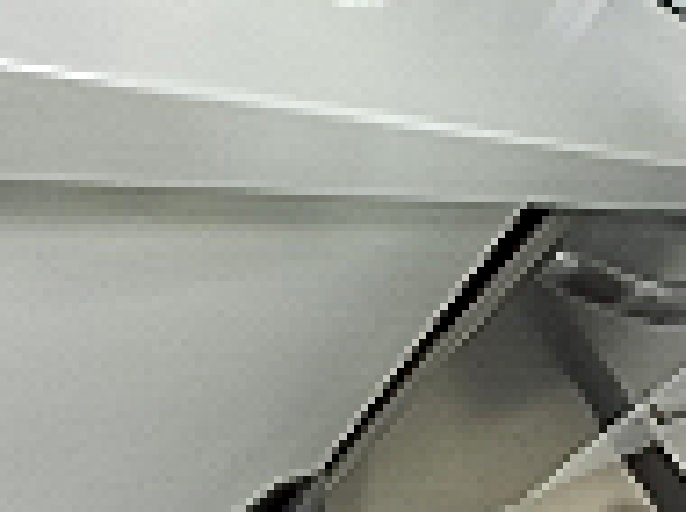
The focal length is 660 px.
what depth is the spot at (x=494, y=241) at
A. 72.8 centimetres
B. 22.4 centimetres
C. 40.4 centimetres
C

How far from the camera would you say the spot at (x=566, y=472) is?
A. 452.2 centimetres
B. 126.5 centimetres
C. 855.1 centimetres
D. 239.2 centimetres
B

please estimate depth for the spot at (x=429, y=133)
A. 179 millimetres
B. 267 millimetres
B

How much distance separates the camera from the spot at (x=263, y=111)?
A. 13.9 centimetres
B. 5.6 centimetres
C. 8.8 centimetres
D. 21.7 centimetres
D

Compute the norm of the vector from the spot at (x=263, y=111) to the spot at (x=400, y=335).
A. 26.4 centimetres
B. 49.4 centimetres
A

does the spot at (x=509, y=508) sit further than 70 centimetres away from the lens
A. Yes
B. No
A

